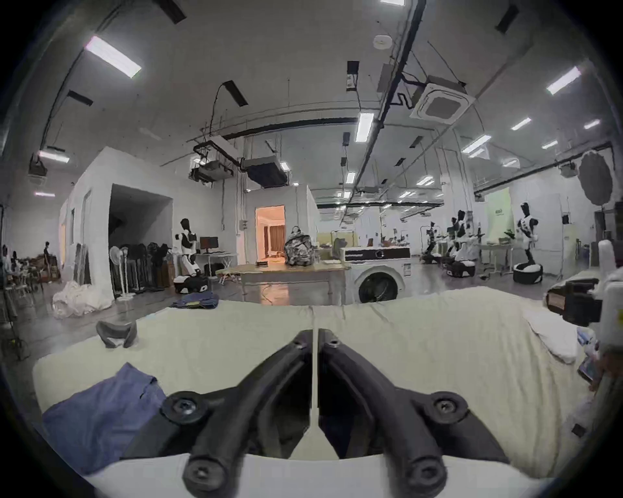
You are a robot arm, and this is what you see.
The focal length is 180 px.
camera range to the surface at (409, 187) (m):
7.5
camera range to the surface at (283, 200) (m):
6.5
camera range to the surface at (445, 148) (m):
5.1
